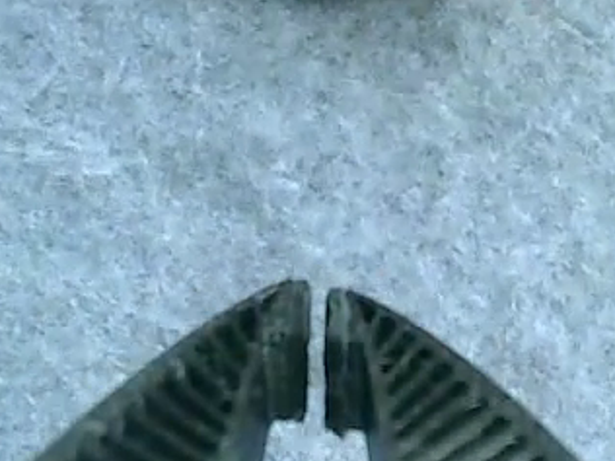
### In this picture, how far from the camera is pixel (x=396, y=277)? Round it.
23 centimeters

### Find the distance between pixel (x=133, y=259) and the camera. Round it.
23 centimeters

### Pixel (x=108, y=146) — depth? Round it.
23 centimeters

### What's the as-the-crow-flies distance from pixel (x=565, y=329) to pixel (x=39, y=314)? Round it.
14 centimeters

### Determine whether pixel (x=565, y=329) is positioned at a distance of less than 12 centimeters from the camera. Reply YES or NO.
NO

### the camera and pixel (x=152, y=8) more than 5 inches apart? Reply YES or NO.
YES

